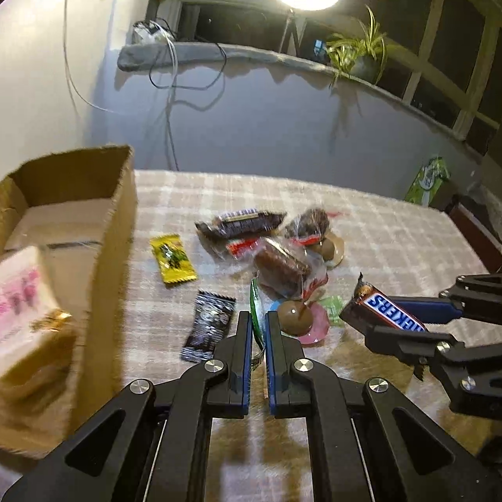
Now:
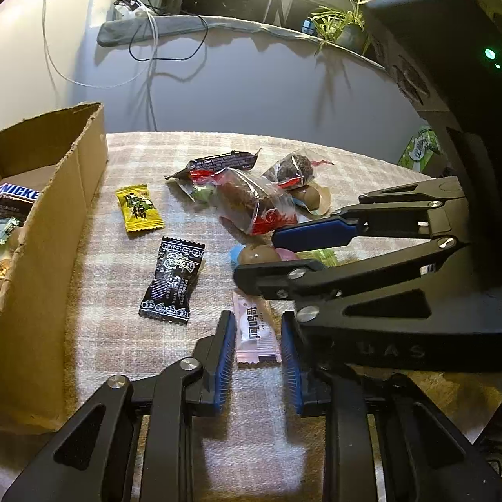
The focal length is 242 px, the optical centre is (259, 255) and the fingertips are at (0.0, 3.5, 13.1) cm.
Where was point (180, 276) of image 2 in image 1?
[216, 327]
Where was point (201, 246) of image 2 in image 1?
[233, 300]
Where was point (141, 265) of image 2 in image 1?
[179, 314]
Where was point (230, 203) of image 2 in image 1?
[268, 270]
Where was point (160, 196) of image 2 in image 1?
[191, 246]
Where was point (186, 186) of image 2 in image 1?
[218, 244]
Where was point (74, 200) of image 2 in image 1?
[115, 252]
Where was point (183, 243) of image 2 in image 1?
[217, 297]
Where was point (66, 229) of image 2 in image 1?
[111, 280]
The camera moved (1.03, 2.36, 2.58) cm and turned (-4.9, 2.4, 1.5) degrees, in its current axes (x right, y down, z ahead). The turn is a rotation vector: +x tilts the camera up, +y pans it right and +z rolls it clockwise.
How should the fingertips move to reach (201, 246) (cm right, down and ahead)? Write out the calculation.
Same point in image 1: (233, 300)
Lens distortion: small
With the camera's turn undone = (233, 300) rotated by (4.9, -2.4, -1.5) degrees = (224, 280)
Parallax in y = 280 - 246 = 34 px
Pixels from centre = 280 - 255 = 25 px
Depth = (focal length · move down - pixels from centre · move ahead) / parallax = (242 · 2.36 - 25 · 2.58) / 34 = (571.12 - 64.5) / 34 = 506.62 / 34 = 14.9 cm
Right of the camera = (x - centre x) · depth / focal length = (201 - 259) · 14.9 / 242 = -3.6 cm
Down from the camera = (y - centre y) · depth / focal length = (246 - 255) · 14.9 / 242 = -0.6 cm
From the fingertips = (right, down, depth) - fingertips = (-3.6, -0.6, 14.9) - (0.0, 3.5, 13.1) = (-3.6, -4.1, 1.8) cm
Between the fingers? no
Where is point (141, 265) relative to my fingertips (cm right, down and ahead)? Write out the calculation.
Same point in image 1: (179, 314)
Lens distortion: too large to triangulate
Depth by eye ≈ 13.9 cm
Right of the camera ≈ -7.4 cm
Down from the camera ≈ 0.6 cm
From the fingertips = (right, down, depth) - fingertips = (-7.4, 0.6, 13.9) - (0.0, 3.5, 13.1) = (-7.4, -2.9, 0.8) cm
Between the fingers? no
